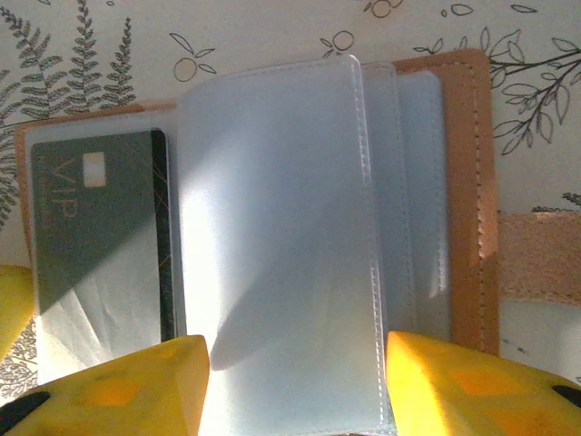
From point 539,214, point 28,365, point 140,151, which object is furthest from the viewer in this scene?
point 28,365

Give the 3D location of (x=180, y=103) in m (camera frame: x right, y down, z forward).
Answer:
(-0.033, -0.034, 0.104)

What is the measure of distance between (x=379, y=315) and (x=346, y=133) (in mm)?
48

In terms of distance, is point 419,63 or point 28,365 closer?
point 419,63

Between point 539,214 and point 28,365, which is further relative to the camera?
point 28,365

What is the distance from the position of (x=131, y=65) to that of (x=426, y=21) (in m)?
0.096

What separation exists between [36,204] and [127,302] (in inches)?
1.88

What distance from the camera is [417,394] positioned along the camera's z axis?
73mm

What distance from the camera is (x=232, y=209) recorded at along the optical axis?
0.098 meters

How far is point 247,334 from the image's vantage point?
0.324ft

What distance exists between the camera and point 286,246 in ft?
0.313

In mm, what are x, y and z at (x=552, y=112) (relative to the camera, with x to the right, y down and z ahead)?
(63, -26, 85)

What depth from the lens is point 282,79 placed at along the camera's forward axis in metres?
0.094

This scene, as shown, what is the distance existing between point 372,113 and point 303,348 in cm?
6.6

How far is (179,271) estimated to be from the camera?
10.7cm

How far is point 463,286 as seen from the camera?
9.1cm

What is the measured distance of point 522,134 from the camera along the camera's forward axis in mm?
87
